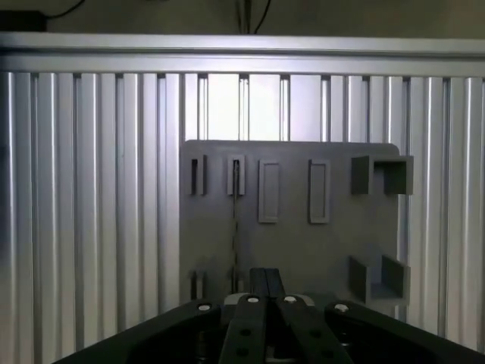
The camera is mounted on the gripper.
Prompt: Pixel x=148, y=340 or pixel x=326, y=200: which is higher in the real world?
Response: pixel x=148, y=340

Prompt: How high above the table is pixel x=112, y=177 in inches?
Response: 0.0

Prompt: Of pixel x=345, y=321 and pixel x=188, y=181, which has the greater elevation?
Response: pixel x=345, y=321

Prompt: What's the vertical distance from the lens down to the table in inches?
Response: 11.3

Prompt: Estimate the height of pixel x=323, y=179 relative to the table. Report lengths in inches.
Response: 0.6

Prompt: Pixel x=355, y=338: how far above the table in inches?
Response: 7.7

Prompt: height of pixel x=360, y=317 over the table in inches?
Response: 7.7

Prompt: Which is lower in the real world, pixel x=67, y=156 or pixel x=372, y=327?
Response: pixel x=67, y=156

